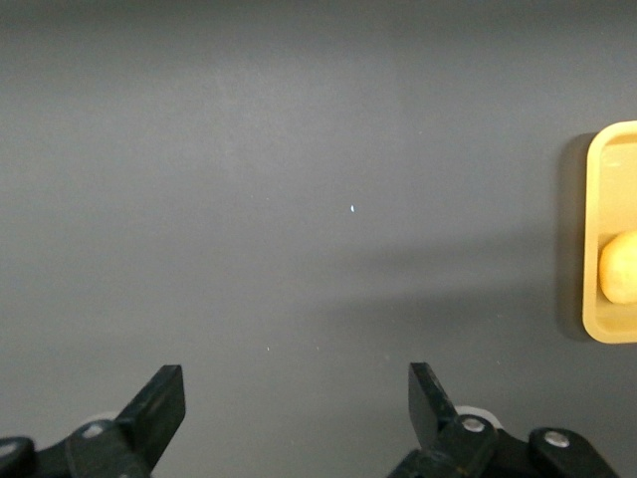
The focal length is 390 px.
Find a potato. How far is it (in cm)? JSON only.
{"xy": [618, 261], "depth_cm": 43.6}
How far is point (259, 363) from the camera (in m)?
0.523
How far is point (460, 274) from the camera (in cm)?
49.2
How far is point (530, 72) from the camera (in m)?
0.448
